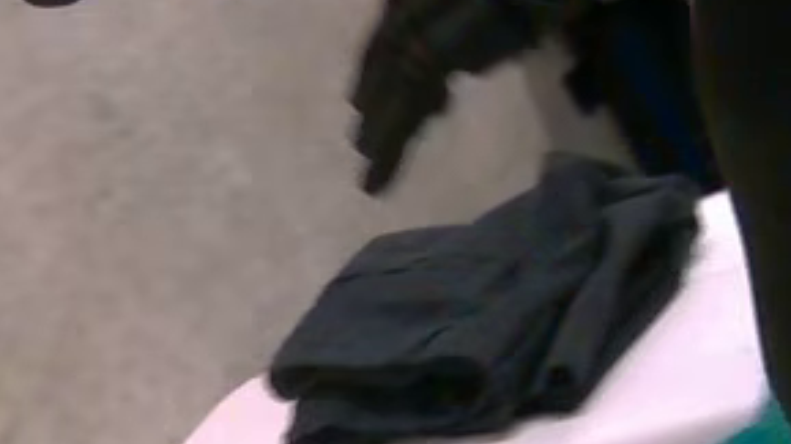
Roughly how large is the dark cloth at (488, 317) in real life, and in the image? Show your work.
Real size ≈ 25.3 cm
Edge pixels: (296, 407), (696, 222)
Size in pixels = √((696 - 296)² + (407 - 222)²) = 441 px
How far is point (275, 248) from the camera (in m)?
1.103
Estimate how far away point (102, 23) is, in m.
1.005
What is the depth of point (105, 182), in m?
0.951
